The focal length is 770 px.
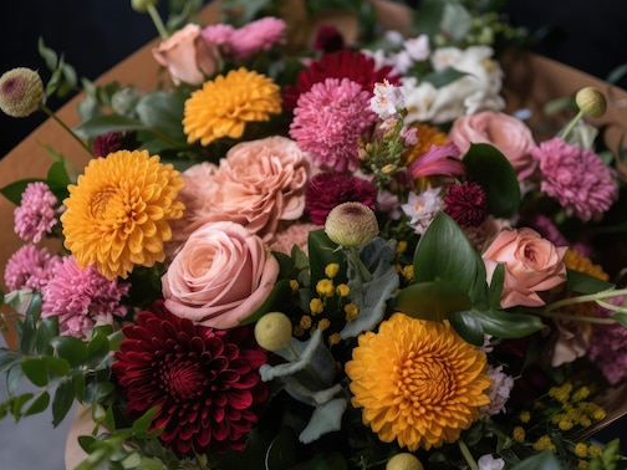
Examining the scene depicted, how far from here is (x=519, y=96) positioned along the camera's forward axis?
86 centimetres

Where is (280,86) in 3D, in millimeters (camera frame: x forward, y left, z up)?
(766, 33, 147)

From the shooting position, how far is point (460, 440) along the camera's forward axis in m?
0.55

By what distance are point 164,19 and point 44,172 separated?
53 centimetres

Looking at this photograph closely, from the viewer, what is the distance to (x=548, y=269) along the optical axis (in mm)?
553

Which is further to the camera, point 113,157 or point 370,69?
point 370,69

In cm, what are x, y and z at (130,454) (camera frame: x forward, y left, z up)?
(47, 11, -13)

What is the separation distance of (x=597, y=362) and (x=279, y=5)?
528 mm

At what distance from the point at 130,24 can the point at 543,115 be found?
669mm

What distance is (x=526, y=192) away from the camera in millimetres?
719

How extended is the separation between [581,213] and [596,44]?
0.88 ft

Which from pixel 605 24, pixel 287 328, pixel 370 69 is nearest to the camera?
pixel 287 328

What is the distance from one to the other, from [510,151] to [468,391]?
254 mm

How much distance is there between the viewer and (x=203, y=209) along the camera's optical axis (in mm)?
616

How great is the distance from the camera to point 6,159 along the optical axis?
0.72m

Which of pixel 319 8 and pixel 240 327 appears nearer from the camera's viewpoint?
pixel 240 327

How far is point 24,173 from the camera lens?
2.40 ft

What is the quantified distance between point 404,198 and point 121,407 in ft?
0.91

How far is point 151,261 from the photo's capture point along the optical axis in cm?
57

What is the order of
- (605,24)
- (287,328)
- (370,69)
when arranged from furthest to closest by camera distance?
(605,24), (370,69), (287,328)

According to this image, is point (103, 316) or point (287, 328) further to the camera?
point (103, 316)

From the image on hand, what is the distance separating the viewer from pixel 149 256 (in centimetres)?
57

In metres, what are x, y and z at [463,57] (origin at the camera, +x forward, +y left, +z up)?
(0.83, -0.16, 0.19)
